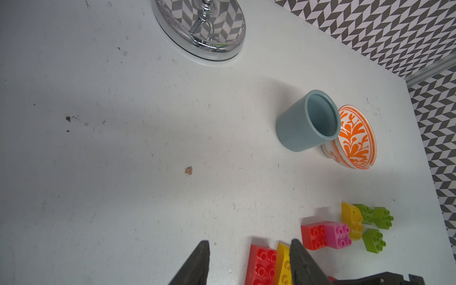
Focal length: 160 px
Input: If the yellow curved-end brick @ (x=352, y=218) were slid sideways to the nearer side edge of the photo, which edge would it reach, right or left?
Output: right
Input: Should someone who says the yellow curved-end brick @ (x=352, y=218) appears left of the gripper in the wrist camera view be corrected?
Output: yes
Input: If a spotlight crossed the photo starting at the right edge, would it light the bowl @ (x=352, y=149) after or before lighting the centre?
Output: before
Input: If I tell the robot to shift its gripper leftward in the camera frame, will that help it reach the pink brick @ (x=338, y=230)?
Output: no
